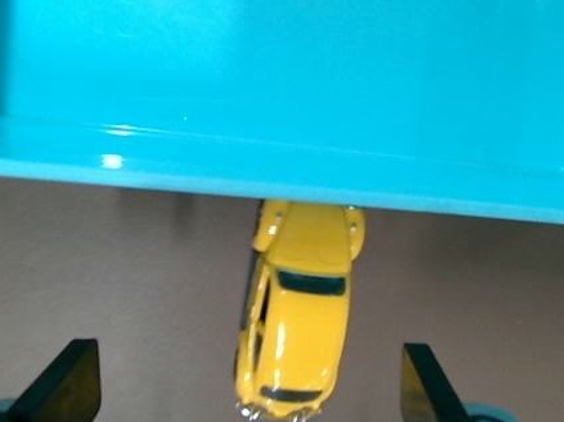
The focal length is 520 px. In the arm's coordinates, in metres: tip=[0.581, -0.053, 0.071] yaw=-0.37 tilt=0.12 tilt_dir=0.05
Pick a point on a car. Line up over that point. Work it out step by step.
Car: pixel (295, 320)
Spot straight below the gripper: (246, 286)
Gap right in the picture: about 0.020 m
Gap up in the picture: about -0.009 m
Picture right, in the arm's axes = (cos(yaw), sin(yaw)) = (cos(-0.37), sin(-0.37)) = (0.932, -0.362)
Picture up, in the arm's axes = (-sin(yaw), cos(yaw)) = (0.362, 0.932)
Move = gap right * picture right + gap up * picture up = 0.020 * (0.932, -0.362) + (-0.009) * (0.362, 0.932) = (0.015, -0.016) m
Target = tip + move = (0.581, -0.053) + (0.015, -0.016) = (0.596, -0.069) m
Length of the move = sqrt(0.015^2 + (-0.016)^2) = 0.022 m
Lined up to begin with (within 0.02 m)? 0.022 >= 0.02, so no
